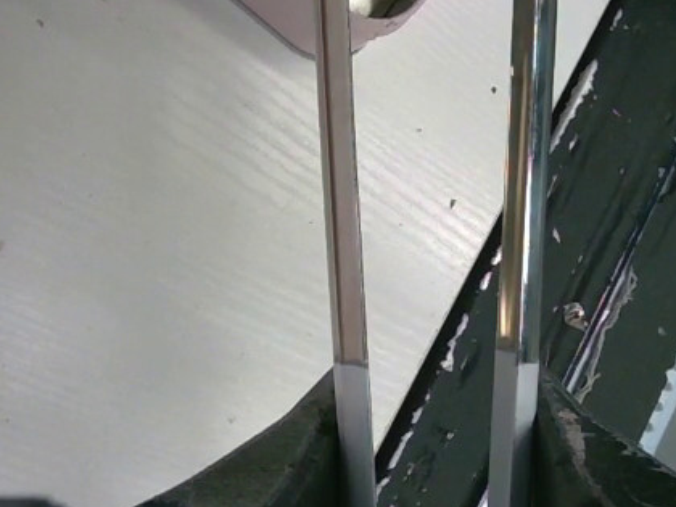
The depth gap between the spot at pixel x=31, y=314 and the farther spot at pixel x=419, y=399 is 41 mm.
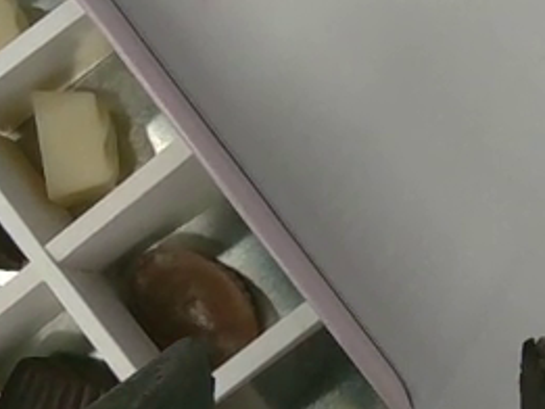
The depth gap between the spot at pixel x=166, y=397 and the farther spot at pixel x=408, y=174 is 133 mm.
